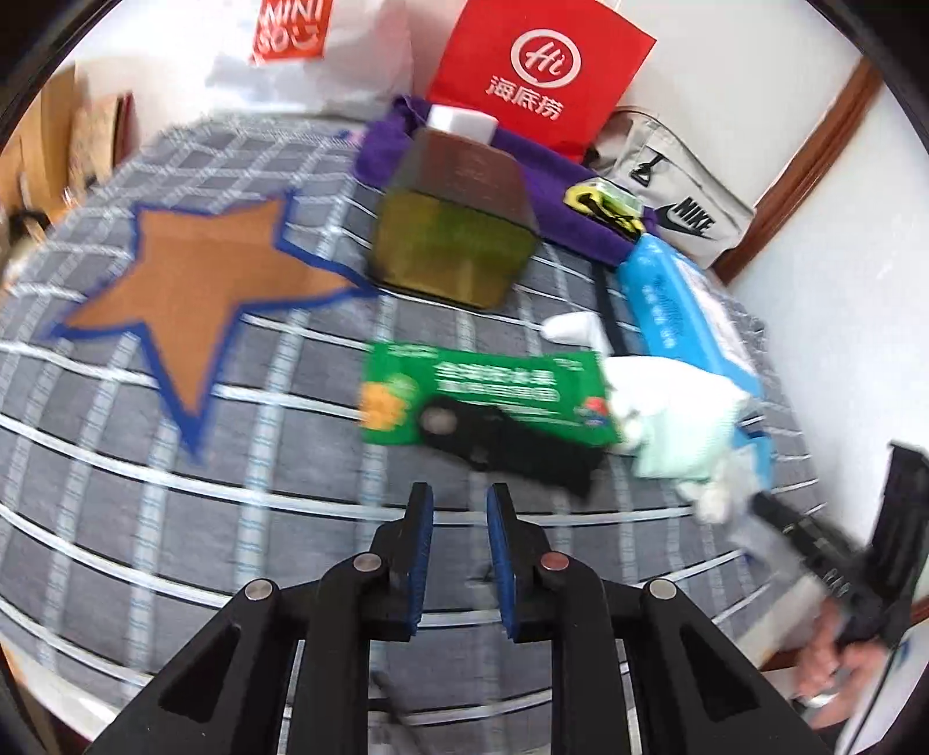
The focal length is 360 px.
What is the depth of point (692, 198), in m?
0.40
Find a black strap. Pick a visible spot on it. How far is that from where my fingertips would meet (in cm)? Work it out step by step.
Where the fingertips would meet: pixel (458, 496), depth ≈ 13.1 cm
Black strap: pixel (511, 448), depth ≈ 15.4 cm
Forward = object depth - fingertip depth = 15.4 - 13.1 = 2.3 cm
Right of the fingertips ≈ 2.3 cm
Down from the fingertips ≈ -1.5 cm
Distance = √(forward² + right² + down²) = √(2.3² + 2.3² + (-1.5)²) = 3.6 cm
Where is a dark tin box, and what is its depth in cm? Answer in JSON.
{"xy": [459, 227], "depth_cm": 15.3}
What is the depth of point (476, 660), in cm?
10.8
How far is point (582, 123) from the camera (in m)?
0.34
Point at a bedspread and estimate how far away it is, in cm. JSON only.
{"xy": [175, 494], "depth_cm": 9.6}
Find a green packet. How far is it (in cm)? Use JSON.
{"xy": [482, 395], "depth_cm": 16.0}
